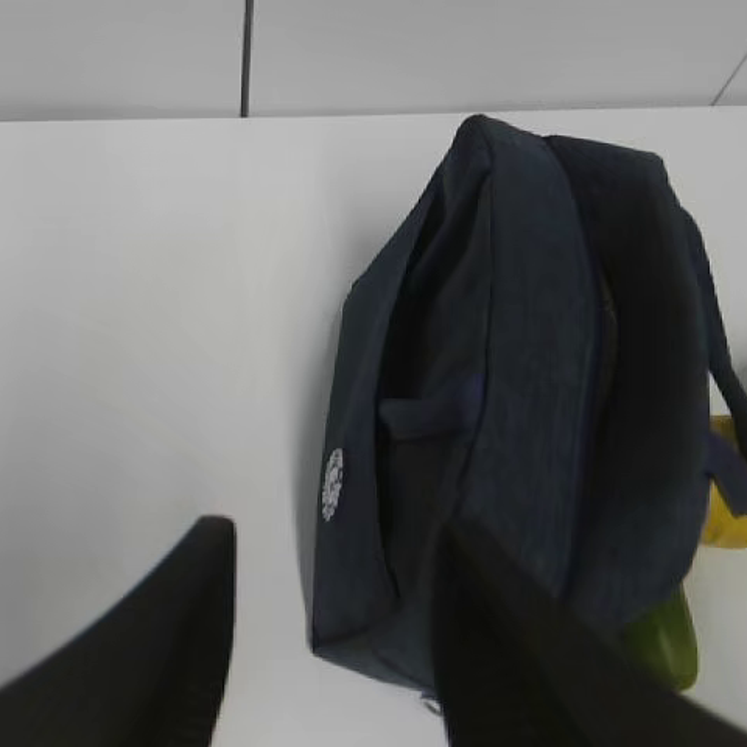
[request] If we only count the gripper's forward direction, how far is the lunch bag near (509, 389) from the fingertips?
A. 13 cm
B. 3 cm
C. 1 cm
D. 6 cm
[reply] A
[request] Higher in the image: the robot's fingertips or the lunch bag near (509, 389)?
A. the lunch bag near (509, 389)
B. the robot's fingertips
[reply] A
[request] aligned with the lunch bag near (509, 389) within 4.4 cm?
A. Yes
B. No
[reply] B
